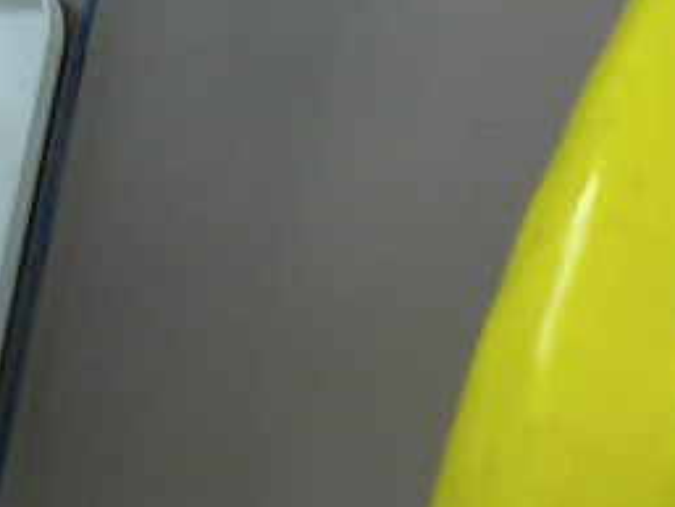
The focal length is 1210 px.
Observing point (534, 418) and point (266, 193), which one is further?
point (266, 193)

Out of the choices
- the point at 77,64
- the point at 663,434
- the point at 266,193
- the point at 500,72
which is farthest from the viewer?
the point at 77,64

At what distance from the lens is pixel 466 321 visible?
1.276 ft

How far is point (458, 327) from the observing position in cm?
39.1

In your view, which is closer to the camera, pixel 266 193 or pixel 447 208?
pixel 447 208

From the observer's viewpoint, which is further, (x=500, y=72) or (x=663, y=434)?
(x=500, y=72)

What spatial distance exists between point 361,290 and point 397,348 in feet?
0.09

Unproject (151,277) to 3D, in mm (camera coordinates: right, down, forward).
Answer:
(-76, 9, 514)

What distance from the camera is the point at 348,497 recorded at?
0.42m

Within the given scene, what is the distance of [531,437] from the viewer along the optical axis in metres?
0.12

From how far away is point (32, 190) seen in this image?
58.8 centimetres

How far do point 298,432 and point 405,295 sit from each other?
0.07 meters

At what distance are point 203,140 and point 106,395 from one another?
114 millimetres

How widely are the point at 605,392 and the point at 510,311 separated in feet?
0.06

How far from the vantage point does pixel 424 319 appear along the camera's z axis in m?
0.40

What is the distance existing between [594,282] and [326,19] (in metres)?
0.35

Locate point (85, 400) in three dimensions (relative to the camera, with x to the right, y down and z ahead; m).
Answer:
(-0.105, 0.061, 0.536)

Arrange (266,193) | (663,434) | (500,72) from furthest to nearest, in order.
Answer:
1. (266,193)
2. (500,72)
3. (663,434)

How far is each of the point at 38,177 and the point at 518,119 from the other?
28.6 cm

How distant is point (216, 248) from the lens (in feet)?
1.59

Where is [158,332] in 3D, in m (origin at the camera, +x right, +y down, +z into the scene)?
(-0.071, 0.031, 0.504)

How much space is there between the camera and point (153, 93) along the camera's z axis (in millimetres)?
531

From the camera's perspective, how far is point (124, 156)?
1.771ft
